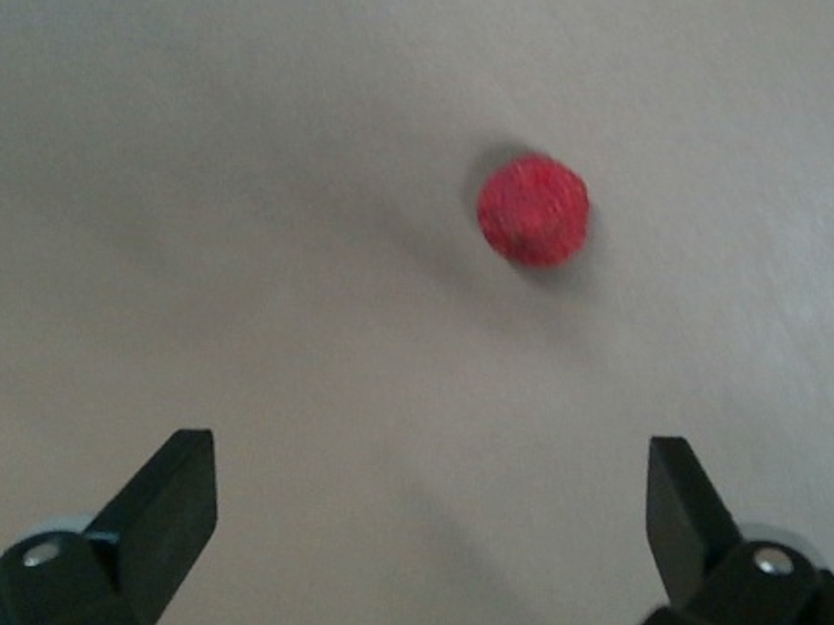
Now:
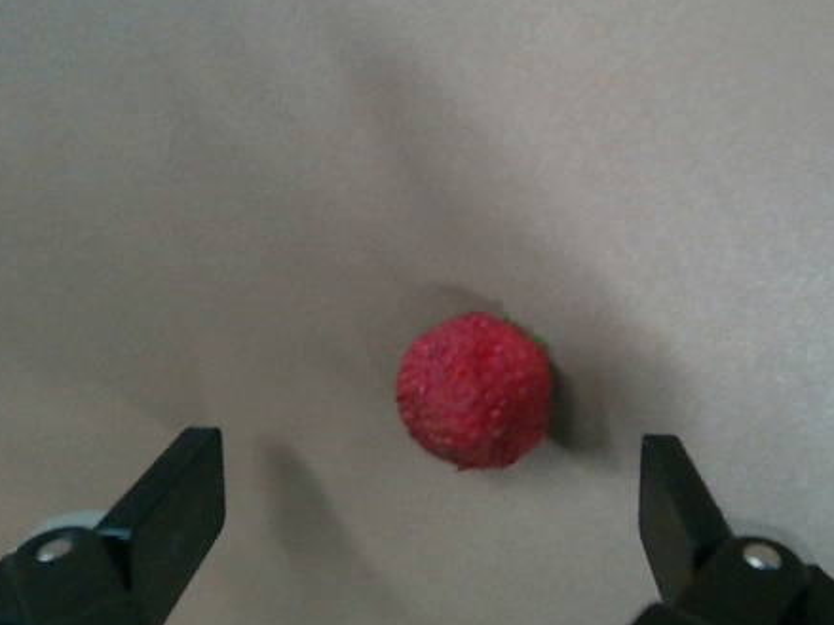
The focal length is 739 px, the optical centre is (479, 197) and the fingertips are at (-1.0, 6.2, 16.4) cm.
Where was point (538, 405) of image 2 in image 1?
[580, 216]
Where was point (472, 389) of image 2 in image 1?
[536, 197]
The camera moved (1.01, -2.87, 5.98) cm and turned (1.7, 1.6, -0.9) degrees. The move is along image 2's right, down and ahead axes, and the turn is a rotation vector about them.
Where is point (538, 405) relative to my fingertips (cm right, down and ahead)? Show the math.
Same point in image 1: (580, 216)
Lens distortion: small
With the camera's turn undone = (580, 216) rotated by (-1.7, -1.6, 0.9) degrees = (559, 239)
Parallax in y = 239 - 405 = -166 px
Pixels from centre = 239 - 197 = 42 px
Depth = (focal length * move down - pixels from centre * move ahead) / parallax = (739 * (-2.87) - 42 * 5.98) / (-166) = (-2120.93 - 251.16) / (-166) = -2372.09 / (-166) = 14.3 cm
Right of the camera = (x - centre x) * depth / focal length = (538 - 479) * 14.3 / 739 = 1.1 cm
Down from the camera = (y - centre y) * depth / focal length = (405 - 197) * 14.3 / 739 = 4.0 cm
Offset = (right, down, depth) - fingertips = (1.1, 4.0, 14.3) - (-1.0, 6.2, 16.4) = (2.1, -2.2, -2.1) cm
If I closed now, would that point be between the fingertips? no
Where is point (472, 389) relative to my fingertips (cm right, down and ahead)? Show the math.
Same point in image 1: (536, 197)
Lens distortion: small
With the camera's turn undone = (536, 197) rotated by (-1.7, -1.6, 0.9) degrees = (515, 220)
Parallax in y = 220 - 389 = -169 px
Pixels from centre = 220 - 197 = 23 px
Depth = (focal length * move down - pixels from centre * move ahead) / parallax = (739 * (-2.87) - 23 * 5.98) / (-169) = (-2120.93 - 137.54) / (-169) = -2258.47 / (-169) = 13.4 cm
Right of the camera = (x - centre x) * depth / focal length = (472 - 479) * 13.4 / 739 = -0.1 cm
Down from the camera = (y - centre y) * depth / focal length = (389 - 197) * 13.4 / 739 = 3.5 cm
Offset = (right, down, depth) - fingertips = (-0.1, 3.5, 13.4) - (-1.0, 6.2, 16.4) = (0.9, -2.7, -3.0) cm
If I closed now, would that point be between the fingertips? no
